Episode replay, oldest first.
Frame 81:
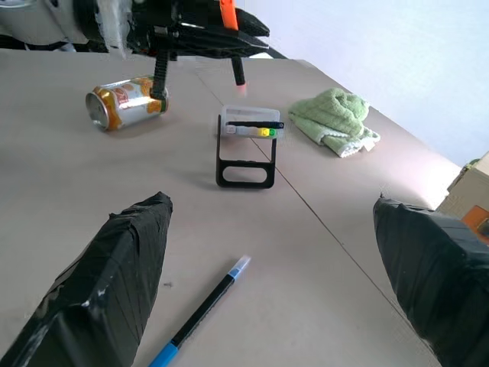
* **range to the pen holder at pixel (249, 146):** 47.1 cm.
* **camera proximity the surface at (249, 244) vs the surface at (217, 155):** The surface at (249, 244).
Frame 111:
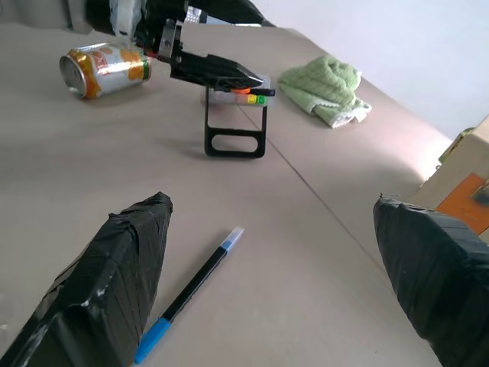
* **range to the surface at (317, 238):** 31.4 cm.
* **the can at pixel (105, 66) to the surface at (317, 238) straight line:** 33.3 cm.
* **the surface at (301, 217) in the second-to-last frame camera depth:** 37.5 cm.
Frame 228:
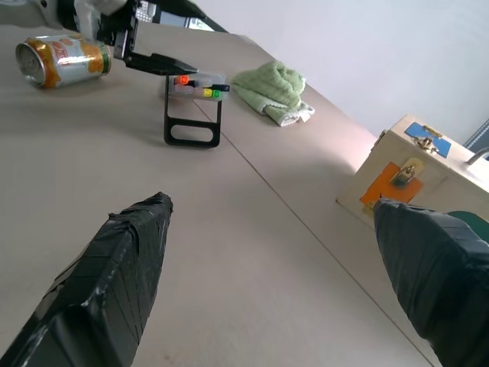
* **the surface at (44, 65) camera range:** 36.6 cm.
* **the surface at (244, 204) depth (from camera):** 36.3 cm.
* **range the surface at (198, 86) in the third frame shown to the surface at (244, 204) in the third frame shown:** 15.7 cm.
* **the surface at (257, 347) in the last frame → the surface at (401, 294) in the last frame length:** 19.4 cm.
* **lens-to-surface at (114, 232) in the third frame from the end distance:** 7.1 cm.
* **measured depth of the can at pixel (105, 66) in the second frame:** 38.1 cm.
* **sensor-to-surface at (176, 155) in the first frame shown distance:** 42.0 cm.
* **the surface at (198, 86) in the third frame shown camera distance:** 37.6 cm.
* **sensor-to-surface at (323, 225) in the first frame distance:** 37.1 cm.
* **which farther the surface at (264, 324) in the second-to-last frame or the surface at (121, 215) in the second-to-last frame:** The surface at (264, 324) in the second-to-last frame.
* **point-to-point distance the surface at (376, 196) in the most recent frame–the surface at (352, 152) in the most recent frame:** 19.0 cm.
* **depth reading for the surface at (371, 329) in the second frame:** 25.3 cm.
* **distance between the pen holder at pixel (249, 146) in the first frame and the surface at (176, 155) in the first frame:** 11.6 cm.
